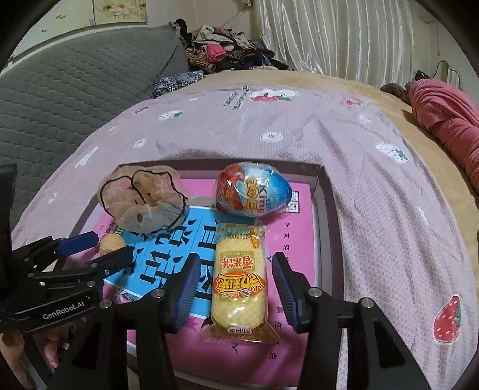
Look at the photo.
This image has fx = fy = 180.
<question>If a gradient fades the image to black at its top edge, which of the foil-wrapped toy egg seen at (248, 188) or the yellow rice-cake packet seen at (240, 280) would be dimmed more?
(A) the yellow rice-cake packet (B) the foil-wrapped toy egg</question>
<answer>B</answer>
<question>If the photo is rotated 90 degrees clockwise, which ends up farther right: the yellow rice-cake packet seen at (240, 280) or the foil-wrapped toy egg seen at (248, 188)?
(A) the foil-wrapped toy egg (B) the yellow rice-cake packet</question>
<answer>A</answer>
